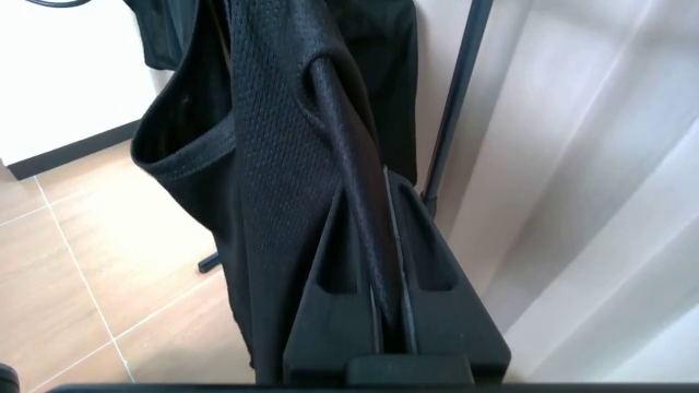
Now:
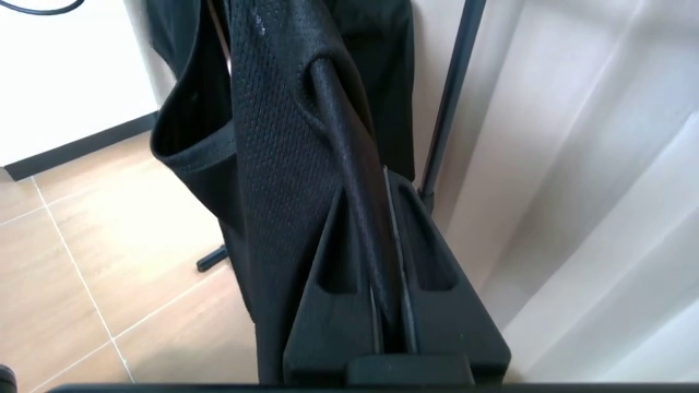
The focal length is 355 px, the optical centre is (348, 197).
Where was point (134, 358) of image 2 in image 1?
[135, 359]
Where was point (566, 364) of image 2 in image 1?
[567, 369]
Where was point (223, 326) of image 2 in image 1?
[224, 328]
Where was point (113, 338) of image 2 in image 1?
[114, 339]
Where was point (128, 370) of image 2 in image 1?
[128, 371]
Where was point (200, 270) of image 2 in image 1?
[201, 271]
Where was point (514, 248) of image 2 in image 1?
[516, 253]
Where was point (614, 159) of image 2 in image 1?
[617, 166]
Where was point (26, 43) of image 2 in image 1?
[31, 43]
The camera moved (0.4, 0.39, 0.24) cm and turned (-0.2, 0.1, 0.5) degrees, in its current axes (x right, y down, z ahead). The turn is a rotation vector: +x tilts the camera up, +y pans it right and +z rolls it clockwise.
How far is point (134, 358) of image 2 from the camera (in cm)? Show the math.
In image 1: (135, 359)
Lens distortion: small
With the camera's turn undone = (135, 359) rotated by (0.2, -0.1, -0.5) degrees = (136, 360)
Shift in x = 136 - 134 = 2 px, too small to triangulate
Estimated depth ≈ 104.3 cm
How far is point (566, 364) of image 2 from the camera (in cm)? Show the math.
In image 1: (567, 369)
Lens distortion: small
With the camera's turn undone = (567, 369) rotated by (0.2, -0.1, -0.5) degrees = (567, 365)
Shift in x = 567 - 566 = 1 px, too small to triangulate
Estimated depth ≈ 79.5 cm
